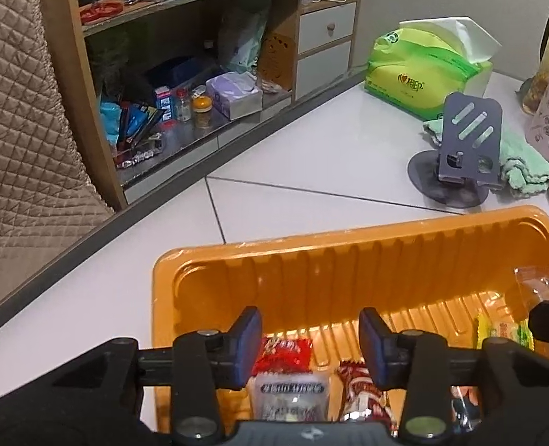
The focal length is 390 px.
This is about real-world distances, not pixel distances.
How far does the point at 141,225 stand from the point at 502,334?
0.980ft

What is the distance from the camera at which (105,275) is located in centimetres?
28.8

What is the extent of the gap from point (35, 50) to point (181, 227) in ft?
2.00

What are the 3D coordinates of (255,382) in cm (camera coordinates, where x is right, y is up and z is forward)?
(-1.2, -9.4, 21.8)

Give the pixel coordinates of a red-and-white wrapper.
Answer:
(364, 386)

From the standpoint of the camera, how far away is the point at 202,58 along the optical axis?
1.04 metres

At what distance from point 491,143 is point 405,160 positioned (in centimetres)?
10.0

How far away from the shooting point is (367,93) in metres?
0.49

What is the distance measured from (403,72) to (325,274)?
0.31 m

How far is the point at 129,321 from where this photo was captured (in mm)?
263

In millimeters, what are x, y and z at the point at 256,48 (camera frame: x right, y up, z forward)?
(-58, 495, 1037)

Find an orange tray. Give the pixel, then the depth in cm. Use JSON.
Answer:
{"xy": [426, 255], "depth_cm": 24.2}

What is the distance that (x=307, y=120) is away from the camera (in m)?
0.44

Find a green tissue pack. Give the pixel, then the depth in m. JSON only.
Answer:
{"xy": [426, 66], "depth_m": 0.408}

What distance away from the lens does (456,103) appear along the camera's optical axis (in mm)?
310

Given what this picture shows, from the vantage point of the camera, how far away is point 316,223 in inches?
12.99

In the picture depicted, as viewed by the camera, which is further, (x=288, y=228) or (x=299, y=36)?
(x=299, y=36)

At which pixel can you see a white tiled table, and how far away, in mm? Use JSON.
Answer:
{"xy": [321, 162], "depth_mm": 388}

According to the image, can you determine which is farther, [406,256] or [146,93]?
[146,93]

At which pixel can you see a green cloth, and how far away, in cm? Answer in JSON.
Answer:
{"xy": [525, 162], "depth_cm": 36.3}

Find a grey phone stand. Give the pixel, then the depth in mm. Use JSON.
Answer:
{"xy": [466, 150], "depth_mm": 315}

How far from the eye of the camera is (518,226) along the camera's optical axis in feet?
0.80

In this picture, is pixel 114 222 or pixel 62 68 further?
pixel 62 68
